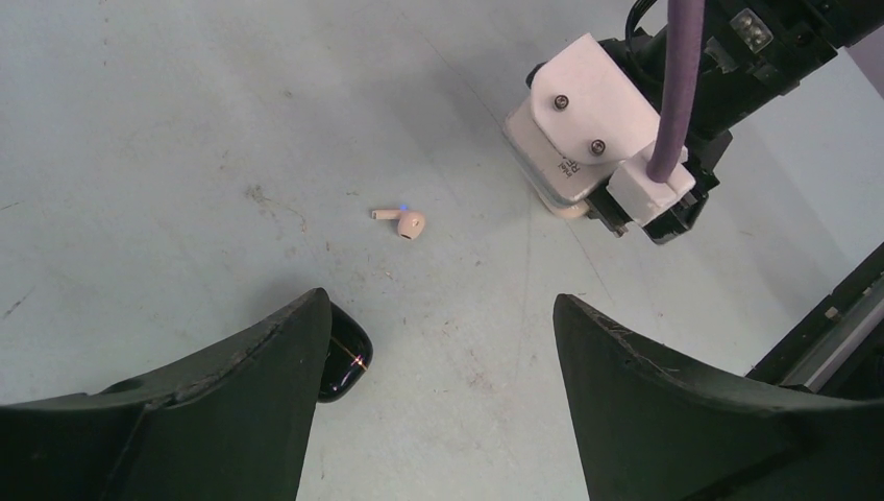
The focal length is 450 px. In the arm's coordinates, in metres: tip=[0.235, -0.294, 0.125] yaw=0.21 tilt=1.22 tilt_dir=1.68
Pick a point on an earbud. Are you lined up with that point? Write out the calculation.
Earbud: at (413, 221)
Where the gripper would land if it went straight down: (383, 345)
Error right in the image ≈ 0.013 m
Error up in the image ≈ 0.073 m
Image right, in the arm's axes = (cos(yaw), sin(yaw)) = (cos(0.21), sin(0.21)) = (0.978, 0.208)
Image up, in the arm's axes = (-sin(yaw), cos(yaw)) = (-0.208, 0.978)
Move = error right * image right + error up * image up = 0.013 * (0.978, 0.208) + 0.073 * (-0.208, 0.978) = (-0.002, 0.074) m
Goal = tip + move = (0.235, -0.294) + (-0.002, 0.074) = (0.233, -0.220) m
Distance to move = sqrt((-0.002)^2 + 0.074^2) = 0.074 m
Lined up (within 0.02 m)? 0.074 >= 0.02, so no
